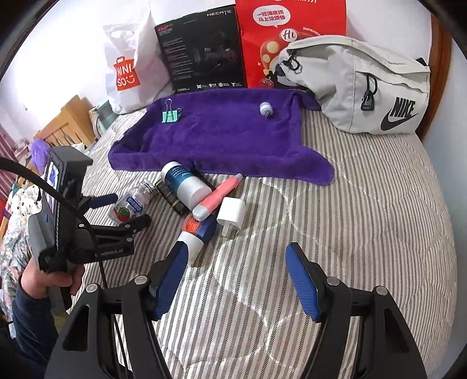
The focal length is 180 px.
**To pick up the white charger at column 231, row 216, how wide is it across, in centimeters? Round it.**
3 cm.

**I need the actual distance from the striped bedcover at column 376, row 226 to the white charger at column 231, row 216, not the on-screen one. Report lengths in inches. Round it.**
8 in.

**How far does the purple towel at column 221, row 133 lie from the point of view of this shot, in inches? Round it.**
12 in.

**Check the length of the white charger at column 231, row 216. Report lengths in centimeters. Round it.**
5 cm.

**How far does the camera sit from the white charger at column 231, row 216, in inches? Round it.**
8 in.

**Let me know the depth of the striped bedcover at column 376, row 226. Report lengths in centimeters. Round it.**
18 cm.

